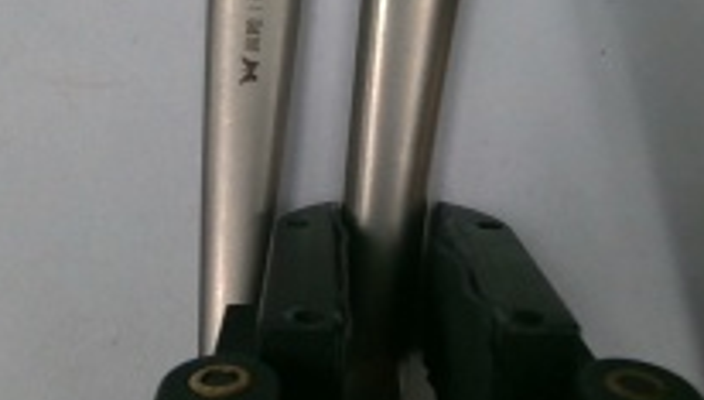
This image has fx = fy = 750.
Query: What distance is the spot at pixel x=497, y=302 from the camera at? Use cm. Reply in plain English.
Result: Roughly 7.2 centimetres from the viewpoint.
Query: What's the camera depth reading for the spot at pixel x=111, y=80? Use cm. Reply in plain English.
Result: It's about 10.0 centimetres away.
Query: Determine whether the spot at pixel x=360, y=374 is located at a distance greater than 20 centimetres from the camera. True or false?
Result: False
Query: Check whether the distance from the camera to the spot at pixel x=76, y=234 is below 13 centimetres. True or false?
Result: True
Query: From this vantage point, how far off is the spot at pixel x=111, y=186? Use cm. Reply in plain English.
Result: Roughly 10.2 centimetres from the viewpoint.
